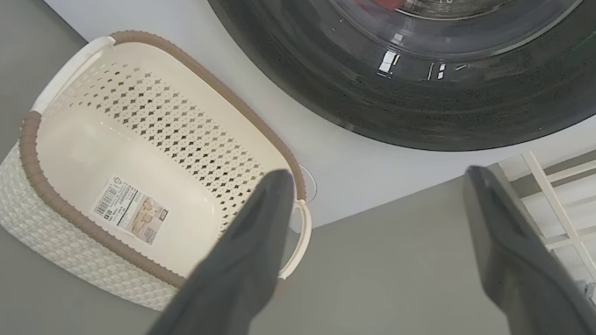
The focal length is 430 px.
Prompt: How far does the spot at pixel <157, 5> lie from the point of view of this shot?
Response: about 20in

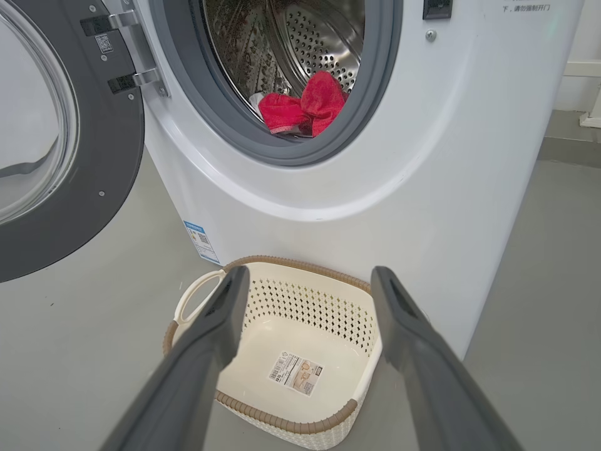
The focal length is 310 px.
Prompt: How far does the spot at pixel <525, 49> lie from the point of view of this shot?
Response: about 9in

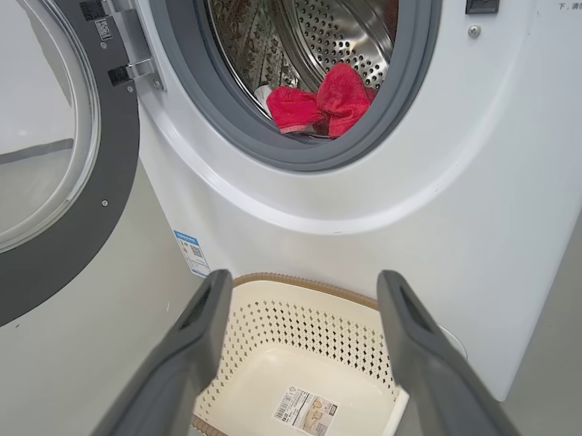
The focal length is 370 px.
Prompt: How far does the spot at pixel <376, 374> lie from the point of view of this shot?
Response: about 20in

